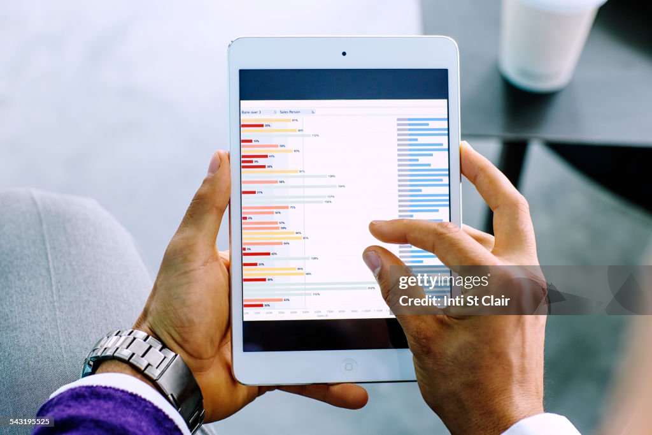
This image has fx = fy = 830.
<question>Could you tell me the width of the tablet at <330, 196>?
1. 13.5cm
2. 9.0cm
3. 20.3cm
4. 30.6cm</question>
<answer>1</answer>
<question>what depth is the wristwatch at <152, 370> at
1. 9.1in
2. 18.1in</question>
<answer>2</answer>
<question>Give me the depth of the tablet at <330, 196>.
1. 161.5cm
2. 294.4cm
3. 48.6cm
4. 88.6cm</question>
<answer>3</answer>
